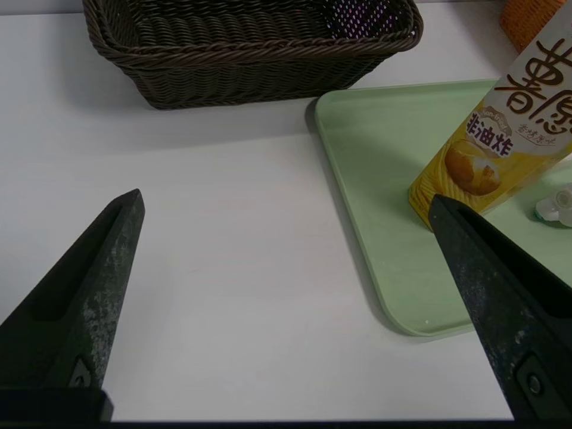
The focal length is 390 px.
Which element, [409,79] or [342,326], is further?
[409,79]

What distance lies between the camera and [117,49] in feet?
0.943

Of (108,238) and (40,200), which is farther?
(40,200)

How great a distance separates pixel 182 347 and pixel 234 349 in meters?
0.040

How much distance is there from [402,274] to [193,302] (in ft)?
0.605

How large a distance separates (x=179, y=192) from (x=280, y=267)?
11.6cm

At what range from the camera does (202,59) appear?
30.0 cm

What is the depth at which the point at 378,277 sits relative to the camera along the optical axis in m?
0.334

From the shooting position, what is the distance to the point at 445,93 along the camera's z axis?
47.6 cm

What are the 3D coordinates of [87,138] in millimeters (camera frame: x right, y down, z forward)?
(-194, -74, 360)

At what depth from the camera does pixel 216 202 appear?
352mm

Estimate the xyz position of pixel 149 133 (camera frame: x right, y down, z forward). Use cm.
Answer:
(-13.7, -8.1, 37.5)

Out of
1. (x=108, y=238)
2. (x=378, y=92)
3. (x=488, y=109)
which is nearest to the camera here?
(x=108, y=238)

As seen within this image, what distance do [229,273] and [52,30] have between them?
1.166 feet

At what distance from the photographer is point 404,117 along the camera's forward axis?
0.444 meters

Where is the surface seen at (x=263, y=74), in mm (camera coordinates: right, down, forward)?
(-23, -133, 366)

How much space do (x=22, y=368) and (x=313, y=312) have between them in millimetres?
274

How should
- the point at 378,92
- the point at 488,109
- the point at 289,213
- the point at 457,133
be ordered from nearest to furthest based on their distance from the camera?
the point at 488,109 < the point at 457,133 < the point at 289,213 < the point at 378,92

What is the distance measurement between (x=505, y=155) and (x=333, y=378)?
20.5cm

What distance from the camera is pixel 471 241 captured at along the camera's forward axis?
104 millimetres

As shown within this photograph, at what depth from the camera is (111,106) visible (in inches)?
15.05

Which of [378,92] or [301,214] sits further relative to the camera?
[378,92]

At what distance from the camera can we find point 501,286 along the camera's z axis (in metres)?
0.092
